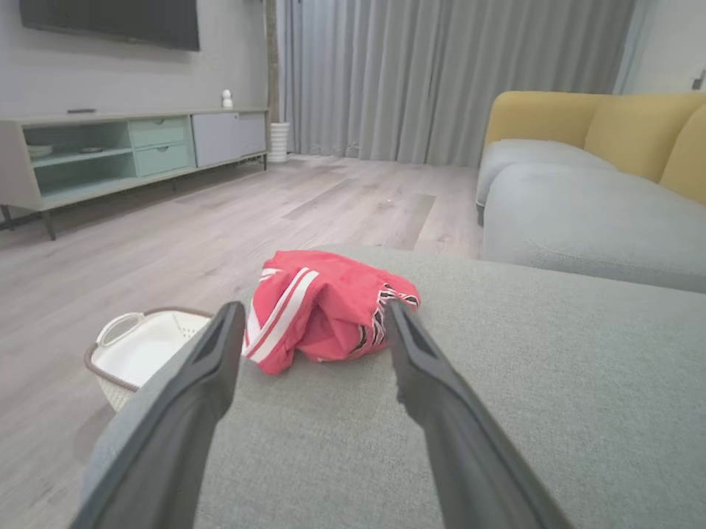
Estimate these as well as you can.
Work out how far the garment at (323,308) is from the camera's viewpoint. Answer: 29.2 cm
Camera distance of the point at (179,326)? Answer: 78.1 cm
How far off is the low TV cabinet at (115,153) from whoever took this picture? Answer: 171.5 cm
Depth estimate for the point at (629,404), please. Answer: 29.2 cm
